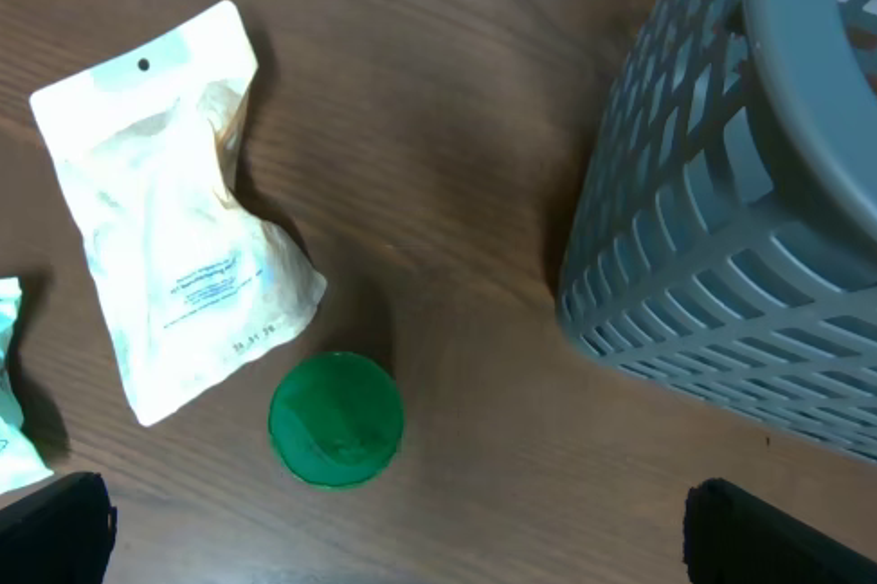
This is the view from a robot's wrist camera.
- to avoid bumping into the green plastic lid, should the gripper go left or right?
- right
- The white pouch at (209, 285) to the right of the gripper? (Y/N)
- N
- If you start at the white pouch and move toward the green plastic lid in the picture, do you go down or up?
- down
- If the gripper were moved 110 millimetres forward, would its fingertips pass beyond the green plastic lid? (Y/N)
- N
